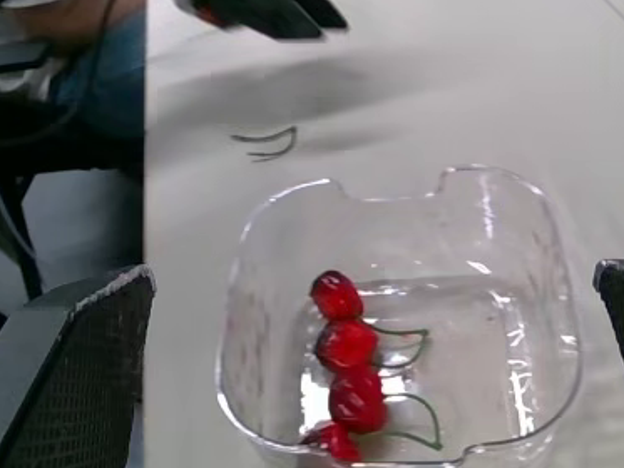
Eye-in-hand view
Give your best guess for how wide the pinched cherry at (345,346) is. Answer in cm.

3.2 cm

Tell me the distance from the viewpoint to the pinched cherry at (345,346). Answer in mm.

336 mm

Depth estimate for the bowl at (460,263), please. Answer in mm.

373 mm

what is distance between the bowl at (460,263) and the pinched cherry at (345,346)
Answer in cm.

8.7 cm

